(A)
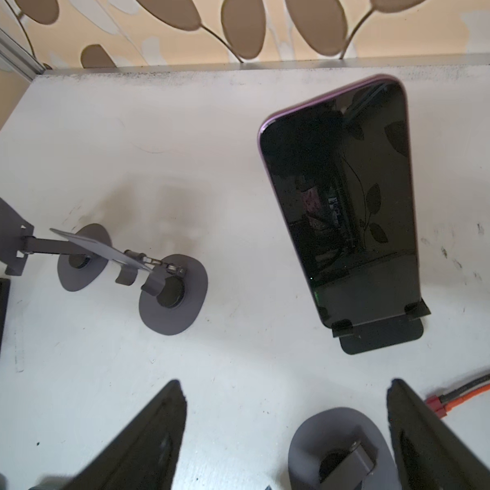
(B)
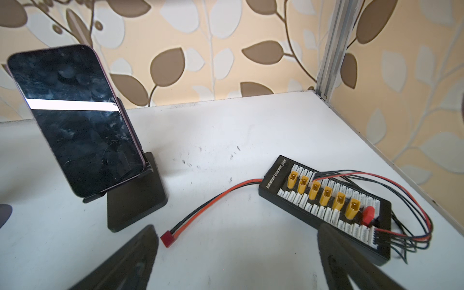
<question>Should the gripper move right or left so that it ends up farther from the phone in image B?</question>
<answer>right</answer>
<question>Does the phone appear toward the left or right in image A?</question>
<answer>right</answer>
